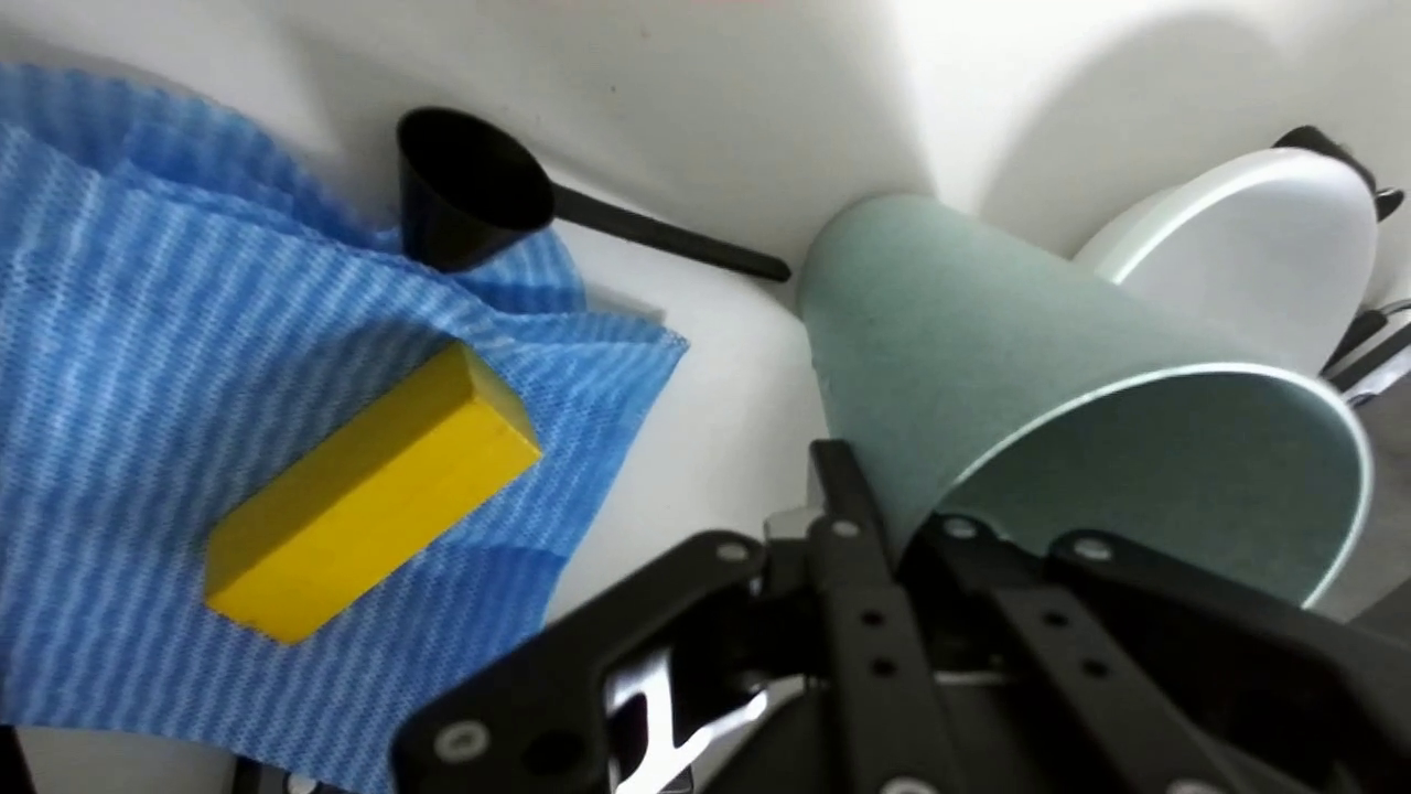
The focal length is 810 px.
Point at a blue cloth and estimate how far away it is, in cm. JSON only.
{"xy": [121, 442], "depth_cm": 18.4}
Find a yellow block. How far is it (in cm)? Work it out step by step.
Position in the image: (374, 496)
Endpoints: (221, 615), (510, 388)
Size in the image = sqrt((510 - 221)^2 + (615 - 388)^2) = 367 px
Real size: about 8.6 cm
Depth = focal length * real size / size in the image = 810 * 8.6 / 367 = 19.0 cm
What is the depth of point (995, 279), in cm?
16.6
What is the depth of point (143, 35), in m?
0.157
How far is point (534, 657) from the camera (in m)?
0.097
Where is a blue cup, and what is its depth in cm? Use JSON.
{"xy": [936, 321], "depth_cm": 16.3}
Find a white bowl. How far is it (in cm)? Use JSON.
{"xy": [1247, 265], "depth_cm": 29.1}
